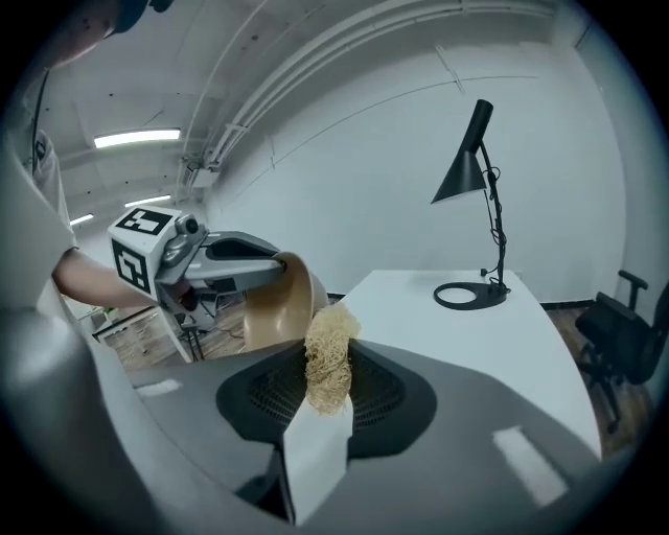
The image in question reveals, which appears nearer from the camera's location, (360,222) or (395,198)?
(395,198)

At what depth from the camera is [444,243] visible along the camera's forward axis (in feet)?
4.001

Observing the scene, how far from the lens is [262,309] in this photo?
0.177 metres

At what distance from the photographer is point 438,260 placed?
1.293 metres

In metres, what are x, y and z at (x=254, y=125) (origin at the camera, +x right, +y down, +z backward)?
(-1.378, -2.425, -2.064)

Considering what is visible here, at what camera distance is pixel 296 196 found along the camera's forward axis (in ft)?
6.608

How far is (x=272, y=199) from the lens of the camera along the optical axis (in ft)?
7.525

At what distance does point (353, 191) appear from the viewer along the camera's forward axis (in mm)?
1557

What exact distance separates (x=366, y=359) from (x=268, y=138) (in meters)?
2.951

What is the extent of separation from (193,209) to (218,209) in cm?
89.1

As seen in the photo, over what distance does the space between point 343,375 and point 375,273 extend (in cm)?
66.1

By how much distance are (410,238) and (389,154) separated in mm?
818

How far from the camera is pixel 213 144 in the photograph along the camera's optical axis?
2.198m

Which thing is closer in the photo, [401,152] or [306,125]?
[401,152]

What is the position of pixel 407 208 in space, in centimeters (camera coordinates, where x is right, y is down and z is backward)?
(67.5, -50.8, -132.0)

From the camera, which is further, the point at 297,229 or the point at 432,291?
the point at 297,229

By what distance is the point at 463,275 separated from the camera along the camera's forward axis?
485 mm

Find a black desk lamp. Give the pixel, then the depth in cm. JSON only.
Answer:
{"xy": [462, 178], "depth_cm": 28.0}
